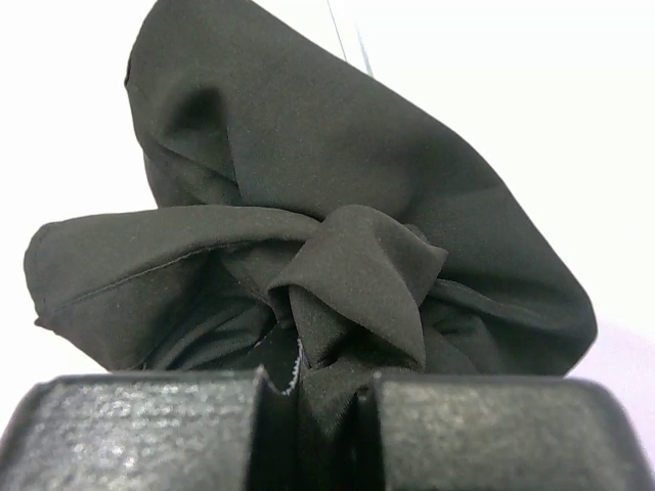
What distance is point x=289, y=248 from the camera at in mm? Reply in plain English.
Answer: From the lens, point x=289, y=248 is about 141 mm away.
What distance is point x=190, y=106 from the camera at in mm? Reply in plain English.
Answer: From the lens, point x=190, y=106 is about 150 mm away.
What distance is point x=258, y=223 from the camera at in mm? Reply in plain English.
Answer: From the lens, point x=258, y=223 is about 136 mm away.
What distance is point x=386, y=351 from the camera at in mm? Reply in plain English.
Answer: From the lens, point x=386, y=351 is about 90 mm away.
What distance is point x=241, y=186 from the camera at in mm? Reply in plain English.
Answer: From the lens, point x=241, y=186 is about 151 mm away.
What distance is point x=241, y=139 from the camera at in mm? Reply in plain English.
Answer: From the lens, point x=241, y=139 is about 148 mm away.
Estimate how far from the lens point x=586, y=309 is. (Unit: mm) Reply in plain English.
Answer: From the viewpoint of this photo, point x=586, y=309 is 158 mm away.
